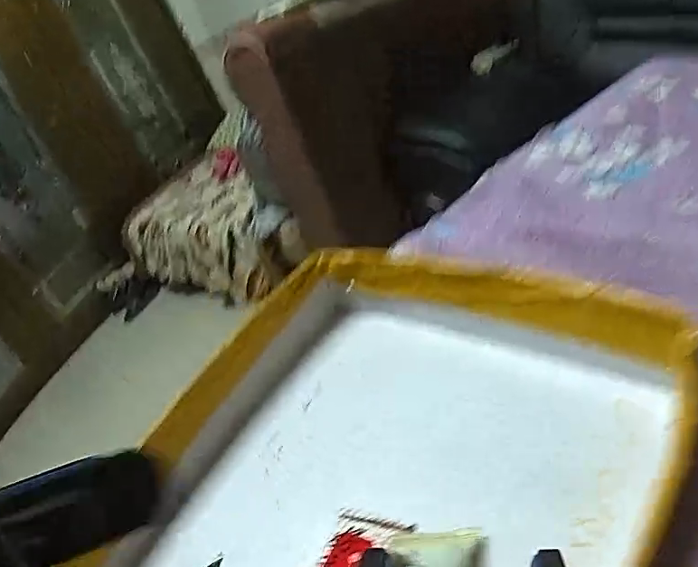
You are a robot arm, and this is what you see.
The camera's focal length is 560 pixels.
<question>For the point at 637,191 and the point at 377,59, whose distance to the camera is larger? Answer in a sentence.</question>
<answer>When the point at 637,191 and the point at 377,59 are compared by camera distance, the farther is the point at 377,59.</answer>
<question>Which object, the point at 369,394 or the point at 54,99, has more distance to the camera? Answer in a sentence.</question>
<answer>Between the point at 369,394 and the point at 54,99, the object deeper in the scene is the point at 54,99.</answer>
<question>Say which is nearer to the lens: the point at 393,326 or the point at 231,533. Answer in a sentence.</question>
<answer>From the camera's viewpoint, the closer of the point at 393,326 and the point at 231,533 is the point at 231,533.</answer>
